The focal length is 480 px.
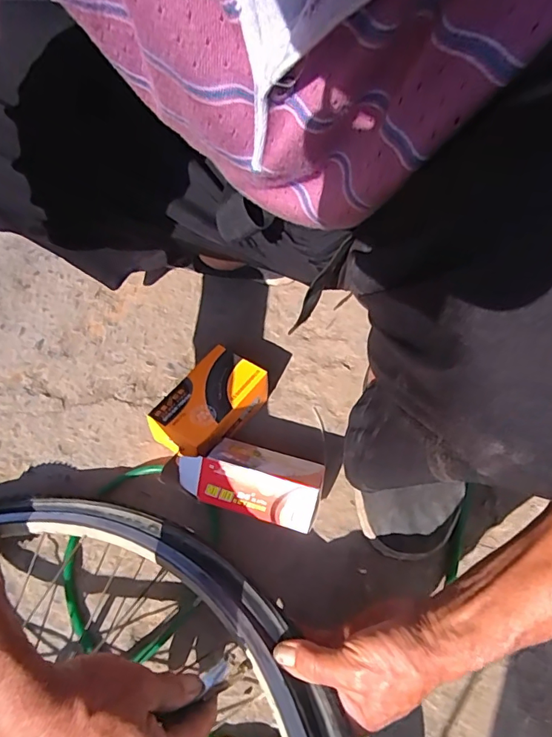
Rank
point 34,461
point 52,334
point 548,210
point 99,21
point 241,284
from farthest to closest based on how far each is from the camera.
point 241,284 > point 52,334 > point 34,461 > point 99,21 > point 548,210

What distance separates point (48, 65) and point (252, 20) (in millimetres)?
264

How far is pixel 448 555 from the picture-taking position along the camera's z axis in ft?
1.470

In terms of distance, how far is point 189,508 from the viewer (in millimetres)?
487

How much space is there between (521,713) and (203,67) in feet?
1.623

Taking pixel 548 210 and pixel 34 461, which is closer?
pixel 548 210

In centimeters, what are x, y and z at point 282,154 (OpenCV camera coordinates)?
(0.2, -10.1, 25.0)

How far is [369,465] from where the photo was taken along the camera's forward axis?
1.248 feet

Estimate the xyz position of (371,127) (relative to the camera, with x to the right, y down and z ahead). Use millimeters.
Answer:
(42, -107, 240)

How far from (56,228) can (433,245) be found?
368 millimetres

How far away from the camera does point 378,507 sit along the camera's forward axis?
451mm

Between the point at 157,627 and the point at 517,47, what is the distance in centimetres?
45.1

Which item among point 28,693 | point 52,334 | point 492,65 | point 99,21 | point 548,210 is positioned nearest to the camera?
point 548,210

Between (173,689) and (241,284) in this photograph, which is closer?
(173,689)

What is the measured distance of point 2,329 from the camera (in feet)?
2.142

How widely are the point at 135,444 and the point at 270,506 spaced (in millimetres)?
192

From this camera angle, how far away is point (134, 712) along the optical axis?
0.801ft

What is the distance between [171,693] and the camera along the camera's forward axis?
0.286 metres

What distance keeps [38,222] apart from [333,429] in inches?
14.14

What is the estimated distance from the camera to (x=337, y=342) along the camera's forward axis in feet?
2.090

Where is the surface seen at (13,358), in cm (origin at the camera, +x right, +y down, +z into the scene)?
(-35.2, -1.0, 61.8)

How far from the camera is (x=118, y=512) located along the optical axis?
0.432 metres

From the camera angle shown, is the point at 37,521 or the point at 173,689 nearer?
the point at 173,689
